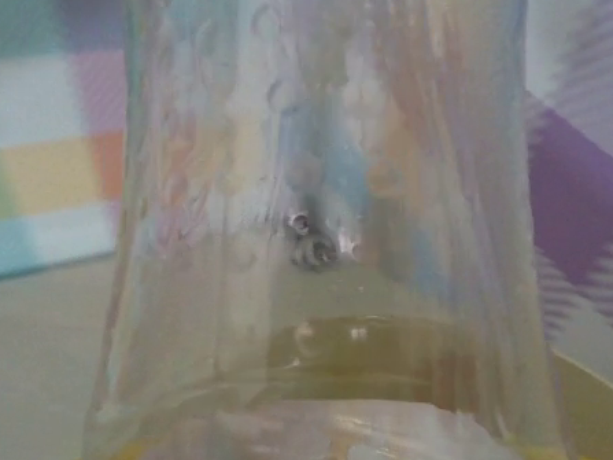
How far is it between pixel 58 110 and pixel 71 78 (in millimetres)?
37

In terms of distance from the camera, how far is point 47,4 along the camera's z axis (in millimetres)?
479

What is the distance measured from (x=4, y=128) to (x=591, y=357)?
54.8cm

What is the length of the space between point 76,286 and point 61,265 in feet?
0.135

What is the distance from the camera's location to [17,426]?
50.4cm

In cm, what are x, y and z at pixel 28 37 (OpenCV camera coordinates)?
(-24.7, -17.0, 49.0)

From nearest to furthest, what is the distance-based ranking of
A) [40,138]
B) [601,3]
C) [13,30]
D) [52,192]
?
[601,3] < [13,30] < [40,138] < [52,192]

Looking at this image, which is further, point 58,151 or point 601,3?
point 58,151

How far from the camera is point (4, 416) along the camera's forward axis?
1.672 ft

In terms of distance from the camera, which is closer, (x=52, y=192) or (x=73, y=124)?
(x=73, y=124)

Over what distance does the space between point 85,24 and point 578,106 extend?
419 mm

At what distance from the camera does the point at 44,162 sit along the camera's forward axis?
0.573 meters

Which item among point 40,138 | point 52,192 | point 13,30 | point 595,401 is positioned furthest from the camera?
point 52,192

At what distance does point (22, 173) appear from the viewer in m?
0.570

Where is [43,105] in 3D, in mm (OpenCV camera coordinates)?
(-255, -121, 533)

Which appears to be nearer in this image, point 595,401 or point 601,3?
point 595,401

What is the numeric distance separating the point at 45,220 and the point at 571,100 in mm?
545

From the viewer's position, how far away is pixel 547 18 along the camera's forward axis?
0.331 m

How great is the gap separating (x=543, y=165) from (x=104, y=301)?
48.7 centimetres

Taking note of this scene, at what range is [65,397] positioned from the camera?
1.735 ft

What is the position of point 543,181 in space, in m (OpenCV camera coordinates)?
(0.159, -0.032, 0.359)

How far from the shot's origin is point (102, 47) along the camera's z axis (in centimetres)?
52.0

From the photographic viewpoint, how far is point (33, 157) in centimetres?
56.3
